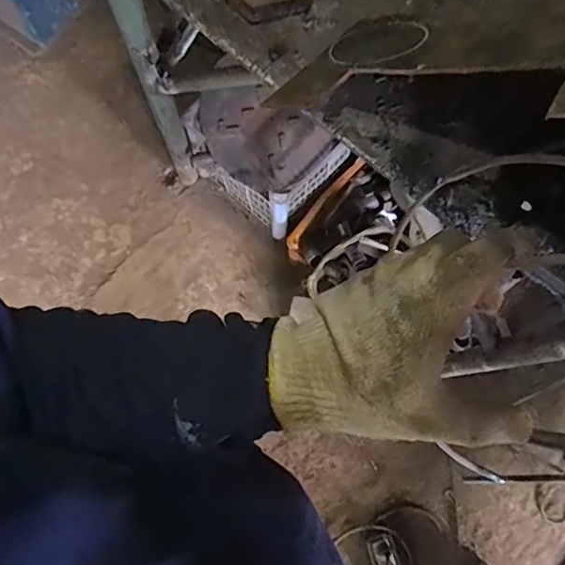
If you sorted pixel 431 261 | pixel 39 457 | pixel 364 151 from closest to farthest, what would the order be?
pixel 39 457 → pixel 431 261 → pixel 364 151

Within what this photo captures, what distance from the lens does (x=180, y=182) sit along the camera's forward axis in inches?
55.26

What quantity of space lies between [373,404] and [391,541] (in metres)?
1.045

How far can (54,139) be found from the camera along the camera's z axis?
1.458 meters

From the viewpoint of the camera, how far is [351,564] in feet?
3.950

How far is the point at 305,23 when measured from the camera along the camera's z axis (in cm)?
51.0

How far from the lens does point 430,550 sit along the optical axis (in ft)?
3.951

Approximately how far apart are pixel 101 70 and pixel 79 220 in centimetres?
44.2

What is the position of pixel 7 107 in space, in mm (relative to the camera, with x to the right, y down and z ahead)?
(-762, -487, 1489)

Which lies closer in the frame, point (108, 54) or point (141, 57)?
point (141, 57)

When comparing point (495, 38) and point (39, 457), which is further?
point (495, 38)

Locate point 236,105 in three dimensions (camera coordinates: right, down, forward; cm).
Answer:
(-10.3, -40.1, 119.6)

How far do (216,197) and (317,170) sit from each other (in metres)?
0.338

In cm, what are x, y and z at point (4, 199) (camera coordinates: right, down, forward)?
(-73.6, -22.0, 142.4)

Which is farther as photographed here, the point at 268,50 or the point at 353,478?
the point at 353,478

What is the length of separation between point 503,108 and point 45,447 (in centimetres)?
45.6

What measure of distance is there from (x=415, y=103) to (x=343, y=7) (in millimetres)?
125

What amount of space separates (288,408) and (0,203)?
136.8 centimetres

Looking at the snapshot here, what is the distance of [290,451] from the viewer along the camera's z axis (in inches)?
50.06

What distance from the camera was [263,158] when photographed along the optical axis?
122.9 cm

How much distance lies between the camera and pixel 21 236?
1.379 metres

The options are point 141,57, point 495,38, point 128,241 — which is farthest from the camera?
point 128,241

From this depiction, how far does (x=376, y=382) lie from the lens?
286mm
